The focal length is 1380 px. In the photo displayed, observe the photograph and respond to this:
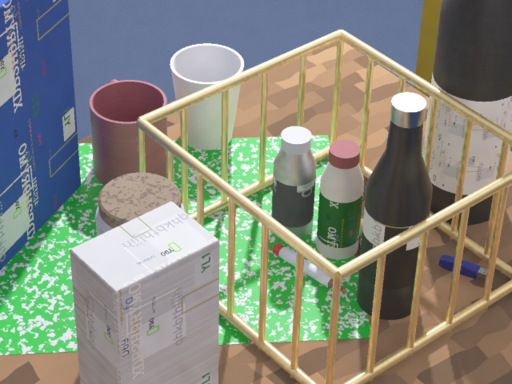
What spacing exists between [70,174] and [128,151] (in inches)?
2.59

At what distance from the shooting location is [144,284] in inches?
42.83

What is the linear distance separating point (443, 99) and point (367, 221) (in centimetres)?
15.7

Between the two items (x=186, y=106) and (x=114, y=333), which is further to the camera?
(x=186, y=106)

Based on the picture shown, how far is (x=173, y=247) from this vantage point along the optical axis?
1.11m

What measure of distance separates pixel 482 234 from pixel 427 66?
491 millimetres

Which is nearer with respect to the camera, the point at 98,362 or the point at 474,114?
the point at 98,362

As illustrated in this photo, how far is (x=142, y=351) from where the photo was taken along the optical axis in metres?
1.13

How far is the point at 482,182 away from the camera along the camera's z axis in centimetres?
139.8

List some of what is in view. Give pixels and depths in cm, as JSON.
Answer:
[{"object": "marker", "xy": [308, 266], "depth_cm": 135.7}, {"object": "mug", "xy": [122, 135], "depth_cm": 141.7}]

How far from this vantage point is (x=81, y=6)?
10.265ft

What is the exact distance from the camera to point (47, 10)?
1.30 metres

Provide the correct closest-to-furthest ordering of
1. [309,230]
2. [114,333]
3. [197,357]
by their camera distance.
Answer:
[114,333]
[197,357]
[309,230]

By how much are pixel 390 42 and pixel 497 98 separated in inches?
67.73

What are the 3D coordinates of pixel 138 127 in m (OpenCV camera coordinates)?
(-0.111, -0.060, 1.296)

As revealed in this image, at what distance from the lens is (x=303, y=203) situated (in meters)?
1.38

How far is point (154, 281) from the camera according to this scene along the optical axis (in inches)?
43.05

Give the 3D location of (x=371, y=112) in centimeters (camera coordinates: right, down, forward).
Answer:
(13.3, -9.2, 158.8)
